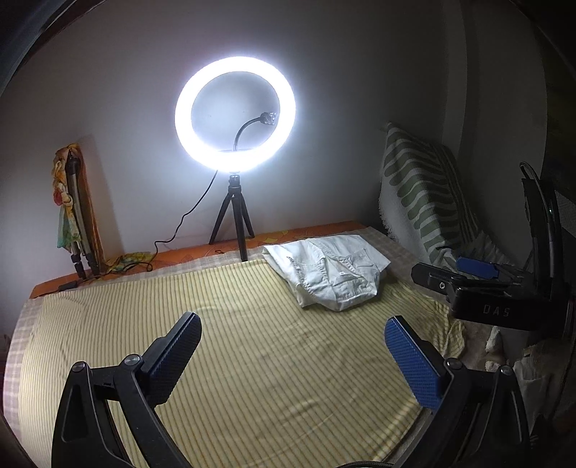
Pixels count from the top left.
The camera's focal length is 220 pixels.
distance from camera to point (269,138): 45.0 cm.
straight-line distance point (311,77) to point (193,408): 75.0 cm.
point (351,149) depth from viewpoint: 65.8 cm.
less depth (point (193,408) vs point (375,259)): Point (193,408).
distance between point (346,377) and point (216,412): 19.7 cm.
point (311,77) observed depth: 47.1 cm.
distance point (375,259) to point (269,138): 37.4 cm.
